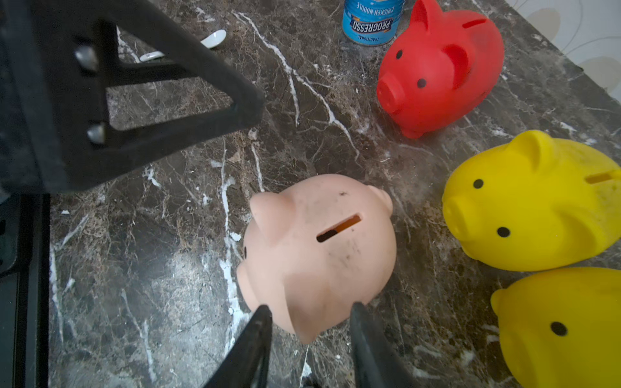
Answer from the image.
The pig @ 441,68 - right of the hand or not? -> Yes
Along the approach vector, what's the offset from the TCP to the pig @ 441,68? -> 15.2 cm
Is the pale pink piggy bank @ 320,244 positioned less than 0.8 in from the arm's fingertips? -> No
